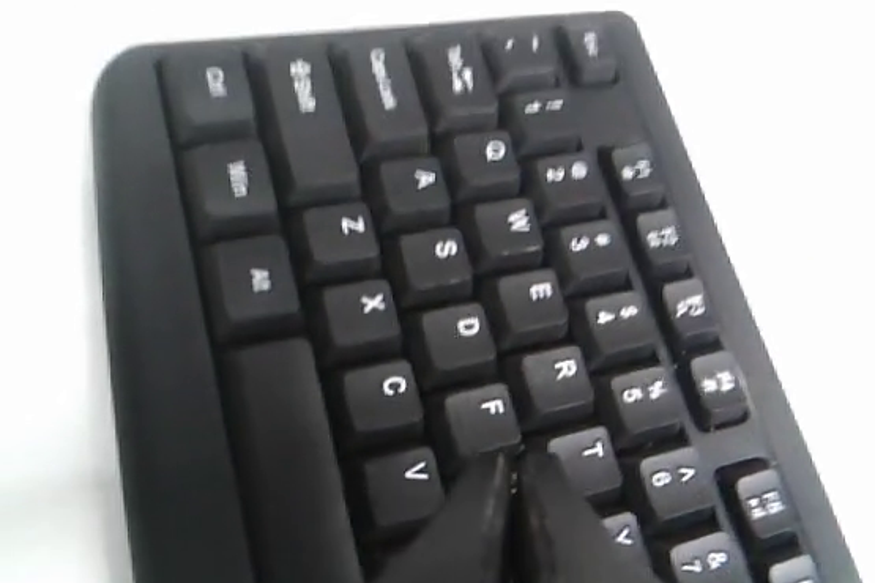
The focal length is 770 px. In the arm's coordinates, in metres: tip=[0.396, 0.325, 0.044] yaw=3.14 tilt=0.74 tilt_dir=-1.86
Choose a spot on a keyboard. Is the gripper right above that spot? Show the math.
Keyboard: at (404, 252)
Going straight down, the gripper lands at: (440, 568)
Gap right in the picture ~ -0.014 m
Gap up in the picture ~ 0.065 m
Picture right, in the arm's axes = (cos(yaw), sin(yaw)) = (cos(3.14), sin(3.14)) = (-1.000, 0.002)
Picture up, in the arm's axes = (-sin(yaw), cos(yaw)) = (-0.002, -1.000)
Move = gap right * picture right + gap up * picture up = -0.014 * (-1.000, 0.002) + 0.065 * (-0.002, -1.000) = (0.014, -0.065) m
Target = tip + move = (0.396, 0.325) + (0.014, -0.065) = (0.410, 0.260) m
Length of the move = sqrt(0.014**2 + (-0.065)**2) = 0.066 m
Lined up (within 0.02 m)? 0.066 >= 0.02, so no
